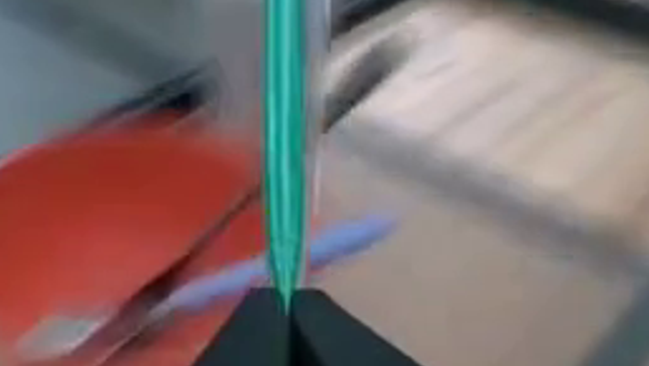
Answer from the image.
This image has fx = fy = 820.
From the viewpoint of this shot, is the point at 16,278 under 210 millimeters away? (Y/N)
N

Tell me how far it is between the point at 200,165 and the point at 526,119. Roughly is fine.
Somewhere around 261 millimeters.

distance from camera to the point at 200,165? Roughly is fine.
The camera is 372 millimeters from the point at 200,165.

